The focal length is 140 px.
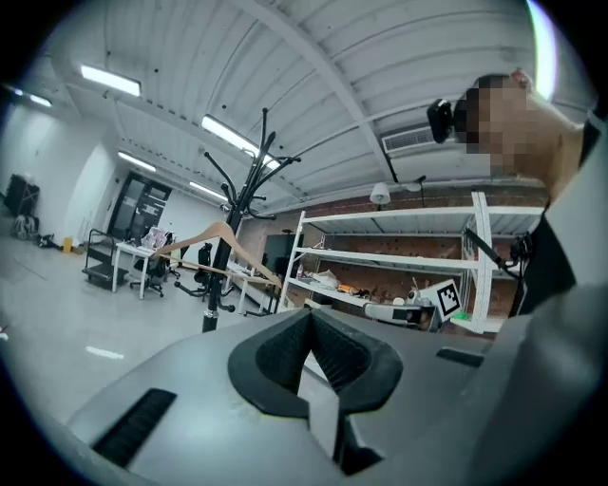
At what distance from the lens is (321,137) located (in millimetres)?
1650

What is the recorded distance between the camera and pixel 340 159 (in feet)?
6.621

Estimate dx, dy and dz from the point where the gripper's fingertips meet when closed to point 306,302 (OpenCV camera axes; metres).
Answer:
(0.001, 0.838, 1.884)

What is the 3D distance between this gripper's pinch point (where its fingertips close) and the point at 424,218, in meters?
1.484

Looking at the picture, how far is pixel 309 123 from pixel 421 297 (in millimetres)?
2014

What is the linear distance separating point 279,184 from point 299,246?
1.513 metres

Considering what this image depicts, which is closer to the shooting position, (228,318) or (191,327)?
(191,327)

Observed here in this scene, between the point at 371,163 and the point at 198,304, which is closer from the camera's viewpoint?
the point at 371,163

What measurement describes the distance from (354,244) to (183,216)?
545.4cm

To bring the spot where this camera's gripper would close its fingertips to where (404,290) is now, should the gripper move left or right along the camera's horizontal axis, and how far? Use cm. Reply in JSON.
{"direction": "right", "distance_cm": 113.3}

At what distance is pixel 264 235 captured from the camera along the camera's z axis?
4.010 meters

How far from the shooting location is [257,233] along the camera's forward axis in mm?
4353

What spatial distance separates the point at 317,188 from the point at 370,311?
9.948ft

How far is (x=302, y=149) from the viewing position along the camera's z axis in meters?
1.922

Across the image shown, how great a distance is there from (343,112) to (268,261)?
8.664 feet

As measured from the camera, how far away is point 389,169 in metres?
1.645

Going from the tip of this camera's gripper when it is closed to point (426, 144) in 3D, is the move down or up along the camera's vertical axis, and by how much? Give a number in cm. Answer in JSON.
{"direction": "up", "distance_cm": 101.1}

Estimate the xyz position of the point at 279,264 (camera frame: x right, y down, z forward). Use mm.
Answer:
(-462, 414, 2514)

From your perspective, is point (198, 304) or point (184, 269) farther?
point (184, 269)

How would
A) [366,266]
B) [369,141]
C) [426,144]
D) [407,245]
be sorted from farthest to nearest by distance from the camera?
[366,266] → [407,245] → [369,141] → [426,144]

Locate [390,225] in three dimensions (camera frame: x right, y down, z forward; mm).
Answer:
(951, -176, 1465)

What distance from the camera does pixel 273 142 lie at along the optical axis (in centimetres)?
190.5

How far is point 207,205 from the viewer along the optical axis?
4.676 metres

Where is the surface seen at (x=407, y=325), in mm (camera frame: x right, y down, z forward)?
(197, 164, 222)

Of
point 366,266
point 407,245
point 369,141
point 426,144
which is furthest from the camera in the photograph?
point 366,266

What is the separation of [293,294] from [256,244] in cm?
219.9

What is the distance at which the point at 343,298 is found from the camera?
1.296m
